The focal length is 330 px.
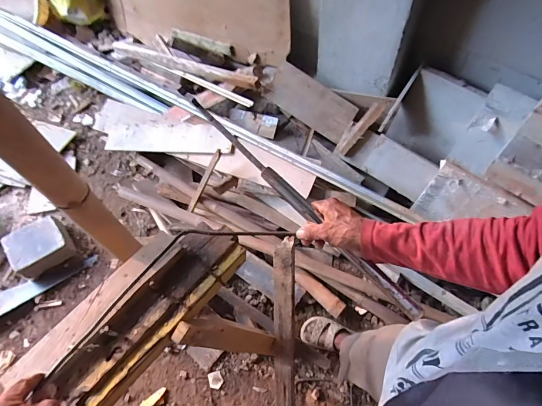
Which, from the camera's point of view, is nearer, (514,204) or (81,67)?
(514,204)

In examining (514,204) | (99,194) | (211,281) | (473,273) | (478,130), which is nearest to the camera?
(473,273)

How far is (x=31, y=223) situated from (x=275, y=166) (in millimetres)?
1160

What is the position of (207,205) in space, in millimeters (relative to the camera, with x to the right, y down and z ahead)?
(-288, 12, 1572)

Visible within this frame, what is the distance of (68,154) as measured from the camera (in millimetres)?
1973

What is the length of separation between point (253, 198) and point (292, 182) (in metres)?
0.214

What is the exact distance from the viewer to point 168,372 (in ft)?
4.413

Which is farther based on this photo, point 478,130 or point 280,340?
point 478,130

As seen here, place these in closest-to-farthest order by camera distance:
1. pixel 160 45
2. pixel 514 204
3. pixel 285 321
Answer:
pixel 285 321 < pixel 514 204 < pixel 160 45

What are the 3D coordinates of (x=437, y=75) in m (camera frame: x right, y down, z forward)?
(0.678, -0.519, 1.296)

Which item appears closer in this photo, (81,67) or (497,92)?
(497,92)

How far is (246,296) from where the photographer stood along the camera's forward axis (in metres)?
1.460

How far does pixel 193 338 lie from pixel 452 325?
0.428m

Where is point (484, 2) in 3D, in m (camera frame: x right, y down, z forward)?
(0.712, -0.670, 1.050)

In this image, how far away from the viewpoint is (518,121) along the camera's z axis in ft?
3.952

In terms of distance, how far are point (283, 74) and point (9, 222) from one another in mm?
1528

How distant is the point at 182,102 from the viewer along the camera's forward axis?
5.836ft

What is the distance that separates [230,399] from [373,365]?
758 mm

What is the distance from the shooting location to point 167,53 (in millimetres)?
2000

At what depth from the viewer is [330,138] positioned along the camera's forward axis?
1.602 m

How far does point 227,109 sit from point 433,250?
149.2 centimetres

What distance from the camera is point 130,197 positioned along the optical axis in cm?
159.3

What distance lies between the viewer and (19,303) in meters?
1.510
